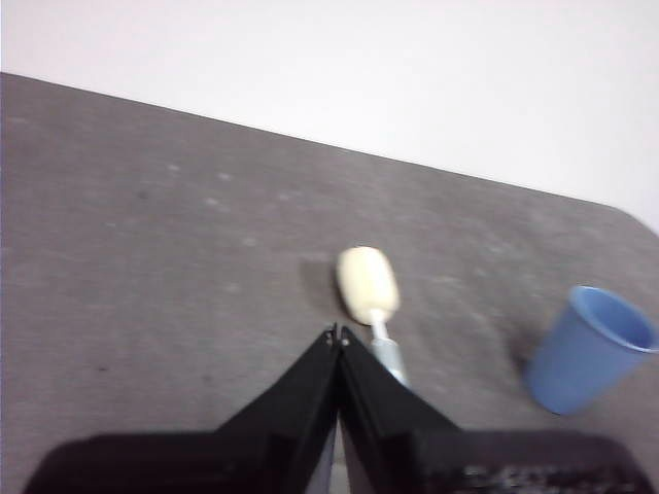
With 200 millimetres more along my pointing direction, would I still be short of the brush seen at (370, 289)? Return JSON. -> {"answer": true}
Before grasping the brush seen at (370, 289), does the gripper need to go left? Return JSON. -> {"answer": false}
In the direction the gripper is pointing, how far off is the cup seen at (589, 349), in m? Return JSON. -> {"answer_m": 0.23}
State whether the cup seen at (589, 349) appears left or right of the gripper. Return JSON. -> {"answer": "right"}
